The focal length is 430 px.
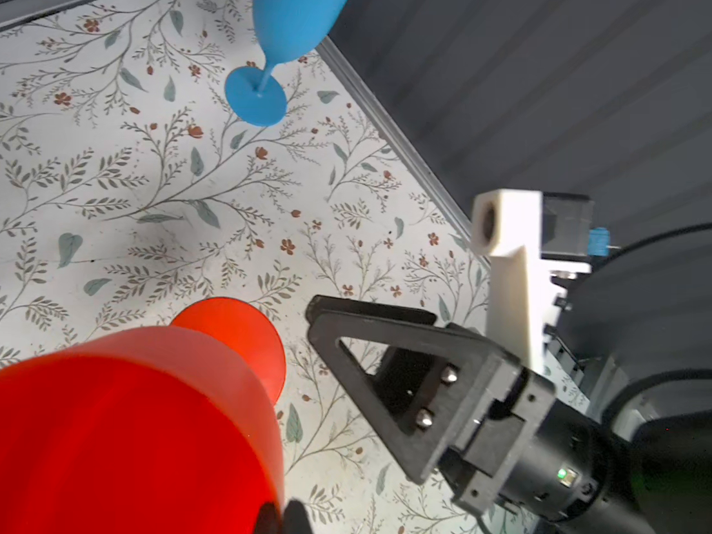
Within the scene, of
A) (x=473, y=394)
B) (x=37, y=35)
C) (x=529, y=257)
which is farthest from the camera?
(x=37, y=35)

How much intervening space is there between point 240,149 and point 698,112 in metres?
0.436

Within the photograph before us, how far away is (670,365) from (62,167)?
28.73 inches

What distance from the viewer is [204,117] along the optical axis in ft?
1.486

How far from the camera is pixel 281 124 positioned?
0.502 meters

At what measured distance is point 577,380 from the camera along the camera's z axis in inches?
25.11

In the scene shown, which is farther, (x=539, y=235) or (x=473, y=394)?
(x=539, y=235)

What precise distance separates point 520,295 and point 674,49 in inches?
14.03

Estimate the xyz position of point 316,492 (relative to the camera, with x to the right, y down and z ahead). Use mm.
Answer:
(-38, 192, 390)

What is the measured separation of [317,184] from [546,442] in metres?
0.349

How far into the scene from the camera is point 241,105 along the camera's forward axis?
0.480 m

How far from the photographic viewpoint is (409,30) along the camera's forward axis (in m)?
0.580

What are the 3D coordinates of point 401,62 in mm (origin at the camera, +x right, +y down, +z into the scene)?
(55, -256, 610)

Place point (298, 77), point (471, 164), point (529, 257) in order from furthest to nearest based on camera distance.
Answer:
point (471, 164) → point (298, 77) → point (529, 257)

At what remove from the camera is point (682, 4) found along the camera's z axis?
43.5 cm

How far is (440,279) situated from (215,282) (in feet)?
0.902

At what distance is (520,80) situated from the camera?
1.767 feet

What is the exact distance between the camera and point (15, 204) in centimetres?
32.9

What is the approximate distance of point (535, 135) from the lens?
56.1cm

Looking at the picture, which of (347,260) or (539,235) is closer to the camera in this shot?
(539,235)

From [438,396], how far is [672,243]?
460 mm

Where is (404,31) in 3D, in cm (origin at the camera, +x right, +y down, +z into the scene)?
(5.6, -28.2, 58.6)

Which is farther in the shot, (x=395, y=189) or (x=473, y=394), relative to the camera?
(x=395, y=189)
